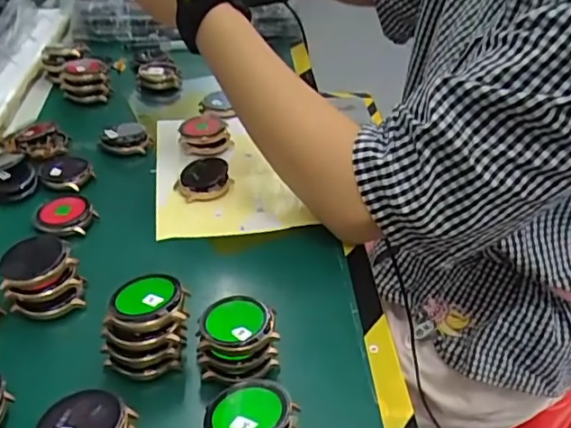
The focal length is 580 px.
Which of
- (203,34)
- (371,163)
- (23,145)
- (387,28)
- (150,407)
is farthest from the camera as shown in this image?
(387,28)

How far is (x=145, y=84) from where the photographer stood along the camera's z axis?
66.7cm

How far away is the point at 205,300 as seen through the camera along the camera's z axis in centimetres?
41.9

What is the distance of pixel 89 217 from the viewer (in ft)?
1.528

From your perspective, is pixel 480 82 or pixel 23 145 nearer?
pixel 480 82

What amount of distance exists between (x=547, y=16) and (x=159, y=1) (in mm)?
312

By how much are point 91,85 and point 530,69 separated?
0.450 m

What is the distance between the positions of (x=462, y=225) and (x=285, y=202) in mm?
172

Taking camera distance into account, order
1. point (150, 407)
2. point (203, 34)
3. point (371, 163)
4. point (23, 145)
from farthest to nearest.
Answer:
point (23, 145)
point (203, 34)
point (371, 163)
point (150, 407)

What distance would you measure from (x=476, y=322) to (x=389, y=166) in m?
0.314

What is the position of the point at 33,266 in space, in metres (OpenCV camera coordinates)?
(-0.165, 0.034, 0.380)

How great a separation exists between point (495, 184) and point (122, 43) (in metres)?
0.561

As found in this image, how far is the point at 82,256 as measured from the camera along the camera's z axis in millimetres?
447

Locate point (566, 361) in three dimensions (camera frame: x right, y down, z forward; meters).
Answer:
(0.297, 0.157, 0.615)

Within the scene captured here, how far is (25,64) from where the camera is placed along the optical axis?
65.8 cm

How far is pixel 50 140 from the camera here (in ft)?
1.826

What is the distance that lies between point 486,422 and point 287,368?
42.5 centimetres

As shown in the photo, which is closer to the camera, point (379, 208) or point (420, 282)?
point (379, 208)

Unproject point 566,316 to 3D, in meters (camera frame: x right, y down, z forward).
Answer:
(0.299, 0.109, 0.616)

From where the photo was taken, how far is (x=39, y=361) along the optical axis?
374 mm

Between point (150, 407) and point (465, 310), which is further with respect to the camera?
point (465, 310)

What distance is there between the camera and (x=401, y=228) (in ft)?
1.391

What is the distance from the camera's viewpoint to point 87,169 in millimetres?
514
